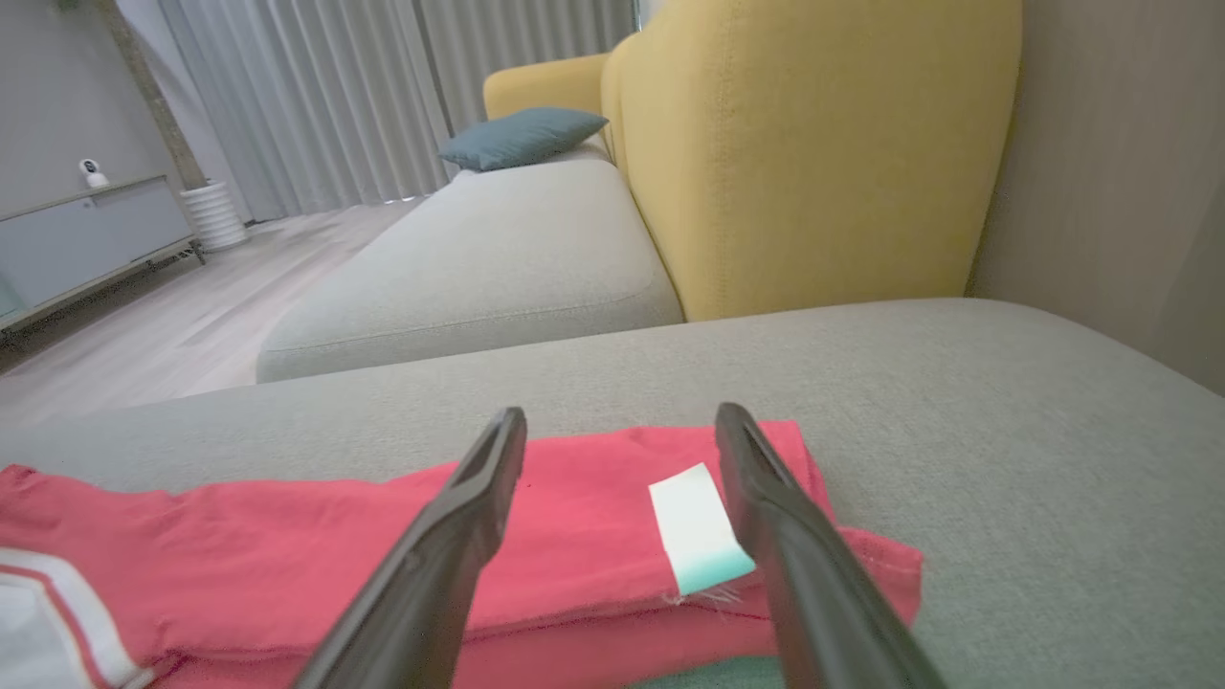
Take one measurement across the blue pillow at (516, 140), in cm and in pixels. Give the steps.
Actual size ≈ 53.3 cm
Edge pixels: (450, 161), (598, 115)
Size in the image = sqrt((598 - 450)^2 + (161 - 115)^2) = 155 px
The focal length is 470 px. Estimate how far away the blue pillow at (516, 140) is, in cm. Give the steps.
Depth = focal length * actual size / size in the image = 470 * 53.3 / 155 = 161.6 cm
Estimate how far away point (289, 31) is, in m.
2.903
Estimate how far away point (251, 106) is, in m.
3.101
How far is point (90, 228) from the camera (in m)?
1.950
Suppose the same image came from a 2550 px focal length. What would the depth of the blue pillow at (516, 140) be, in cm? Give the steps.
Depth = focal length * actual size / size in the image = 2550 * 53.3 / 155 = 876.9 cm
